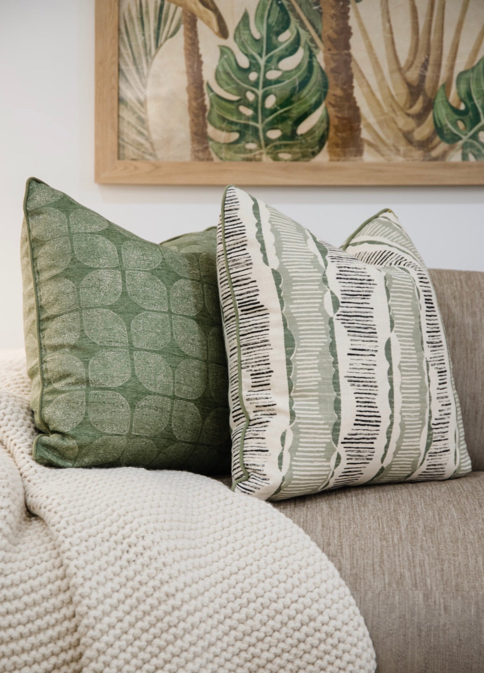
Input: How far back from the lens is the striped cushion at column 333, row 356 in centimeters? A rough figure will do.
Output: 110
Input: How far back from the lens is the spot at pixel column 148, row 251 in centimeters? A rough figure will do.
Output: 119
Input: How far back from the lens is the spot at pixel column 411, row 438 in centimeters? A rough figure will do.
Output: 113
Input: How far back from the lens is the spot at pixel column 332, row 295 in centimeters? A rough figure will do.
Output: 113
